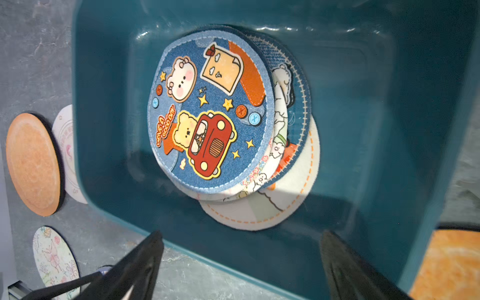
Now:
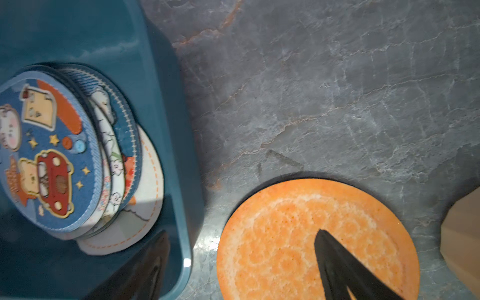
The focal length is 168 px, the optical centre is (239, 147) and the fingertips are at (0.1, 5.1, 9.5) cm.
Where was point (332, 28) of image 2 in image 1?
out of view
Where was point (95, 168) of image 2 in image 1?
[260, 144]
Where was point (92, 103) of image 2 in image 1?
[275, 79]
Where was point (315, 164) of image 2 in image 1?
out of view
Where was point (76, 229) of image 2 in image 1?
[213, 193]
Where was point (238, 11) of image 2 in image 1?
out of view
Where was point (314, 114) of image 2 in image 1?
out of view
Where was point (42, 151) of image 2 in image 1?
[209, 111]
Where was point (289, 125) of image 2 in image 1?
out of view
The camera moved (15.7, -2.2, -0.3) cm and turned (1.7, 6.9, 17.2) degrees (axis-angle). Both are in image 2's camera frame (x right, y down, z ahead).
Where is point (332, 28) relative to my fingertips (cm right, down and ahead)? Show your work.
Match in image 1: out of view, so can't triangulate
Depth by eye ≈ 15.1 cm
Right of the camera ≈ 8.3 cm
Down from the camera ≈ -9.9 cm
From the fingertips = (right, down, depth) − fingertips = (8.3, -9.9, 15.1) − (0.1, 5.1, 9.5) = (8.2, -15.0, 5.6) cm
Between the fingers? no
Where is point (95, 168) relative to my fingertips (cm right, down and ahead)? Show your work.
Match in image 1: (260, 144)
Lens distortion: small
With the camera's turn undone = (260, 144) rotated by (-1.7, -6.9, -17.2) degrees = (239, 146)
Disparity in x = 239 − 95 = 144 px
Pixels from centre = 239 − 239 = 0 px
Depth = (focal length × move right − pixels from centre × move ahead) / disparity = (168 × 15.7 − 0 × (-0.3)) / 144 = (2637.6 − 0) / 144 = 2637.6 / 144 = 18.3 cm
Right of the camera = (x − centre x) × depth / focal length = (95 − 239) × 18.3 / 168 = -15.7 cm
Down from the camera = (y − centre y) × depth / focal length = (168 − 147) × 18.3 / 168 = 2.3 cm
From the fingertips = (right, down, depth) − fingertips = (-15.7, 2.3, 18.3) − (0.1, 5.1, 9.5) = (-15.8, -2.8, 8.8) cm
Between the fingers? no
